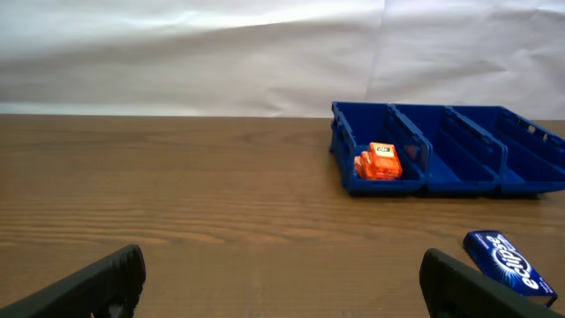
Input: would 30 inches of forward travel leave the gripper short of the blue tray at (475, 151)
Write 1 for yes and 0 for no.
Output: 0
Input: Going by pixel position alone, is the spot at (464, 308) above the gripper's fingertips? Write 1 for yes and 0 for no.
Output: 0
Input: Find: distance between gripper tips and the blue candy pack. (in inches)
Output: 11 inches
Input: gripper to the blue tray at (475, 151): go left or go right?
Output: right
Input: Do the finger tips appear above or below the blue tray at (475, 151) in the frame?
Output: below
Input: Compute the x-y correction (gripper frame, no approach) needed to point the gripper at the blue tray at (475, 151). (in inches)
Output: right by 11 inches; down by 4 inches
